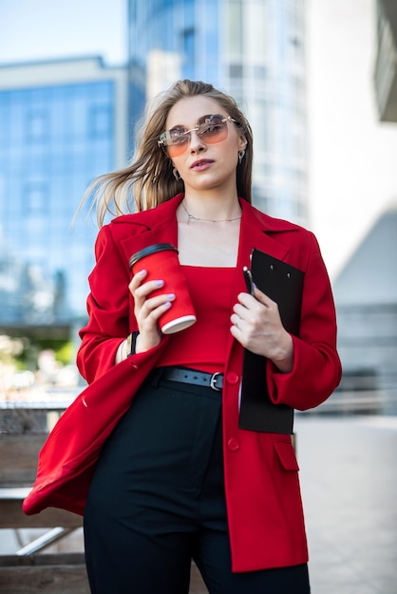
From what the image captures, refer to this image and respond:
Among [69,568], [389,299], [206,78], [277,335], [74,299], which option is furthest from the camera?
[74,299]

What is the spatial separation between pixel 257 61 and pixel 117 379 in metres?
30.6

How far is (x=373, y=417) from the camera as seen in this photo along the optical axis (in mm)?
20453

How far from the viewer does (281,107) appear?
3055 cm

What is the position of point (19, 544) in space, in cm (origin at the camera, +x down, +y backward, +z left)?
(168, -510, 121)

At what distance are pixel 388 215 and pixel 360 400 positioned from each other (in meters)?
6.91

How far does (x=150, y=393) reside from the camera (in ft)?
5.51

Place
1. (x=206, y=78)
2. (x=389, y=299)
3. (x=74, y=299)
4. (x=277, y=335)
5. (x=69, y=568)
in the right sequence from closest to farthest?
(x=277, y=335) < (x=69, y=568) < (x=389, y=299) < (x=206, y=78) < (x=74, y=299)

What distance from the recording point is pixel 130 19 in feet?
115

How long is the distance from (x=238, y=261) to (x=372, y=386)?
2170 cm

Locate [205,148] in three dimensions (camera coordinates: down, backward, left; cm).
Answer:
(-37, -186, -2)

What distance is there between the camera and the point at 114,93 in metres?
45.0

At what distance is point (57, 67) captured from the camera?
4725cm

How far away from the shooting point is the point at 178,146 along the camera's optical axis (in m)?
1.89

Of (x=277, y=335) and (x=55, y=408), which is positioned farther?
(x=55, y=408)

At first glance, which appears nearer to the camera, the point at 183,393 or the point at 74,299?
the point at 183,393

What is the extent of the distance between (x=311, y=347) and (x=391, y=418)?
19046mm

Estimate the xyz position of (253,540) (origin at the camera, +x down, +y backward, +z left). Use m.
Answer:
(0.51, -1.58, -0.12)

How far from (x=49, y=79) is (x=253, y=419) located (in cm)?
4884

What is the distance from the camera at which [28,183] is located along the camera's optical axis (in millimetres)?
46188

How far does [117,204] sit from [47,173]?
149 ft

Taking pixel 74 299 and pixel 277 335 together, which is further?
pixel 74 299

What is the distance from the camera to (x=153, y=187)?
2150 mm
